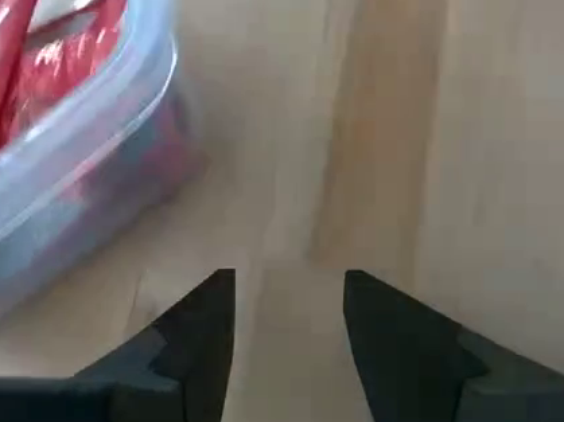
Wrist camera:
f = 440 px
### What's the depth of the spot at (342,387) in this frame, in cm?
12.2cm.

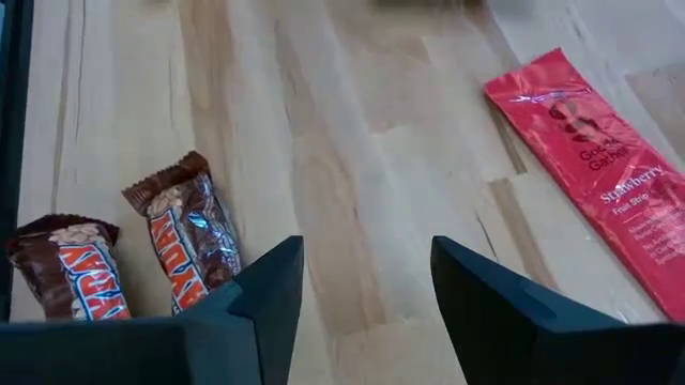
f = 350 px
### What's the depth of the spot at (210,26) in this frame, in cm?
20.9cm.

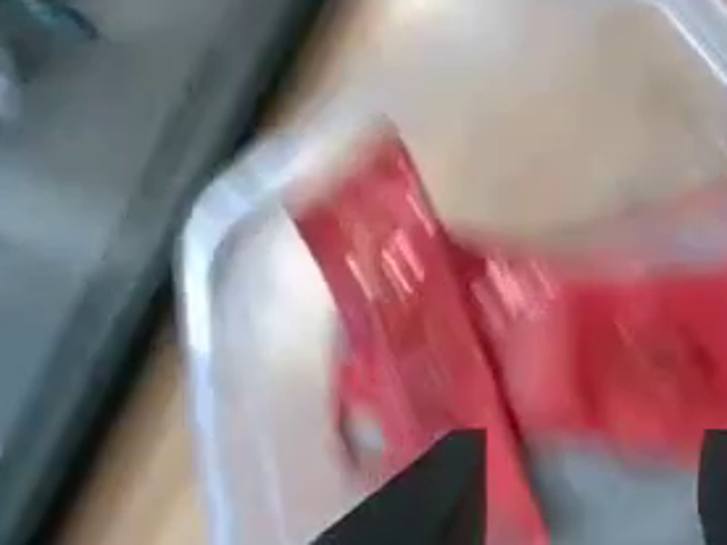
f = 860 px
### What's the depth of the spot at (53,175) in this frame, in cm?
251.4cm.

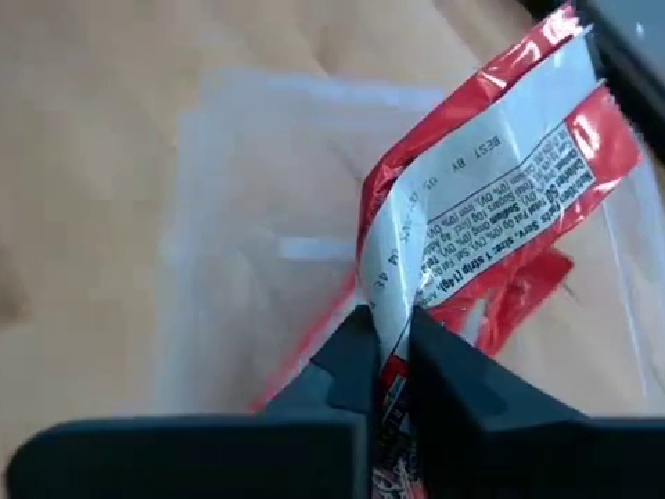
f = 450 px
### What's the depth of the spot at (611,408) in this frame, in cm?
19.7cm.

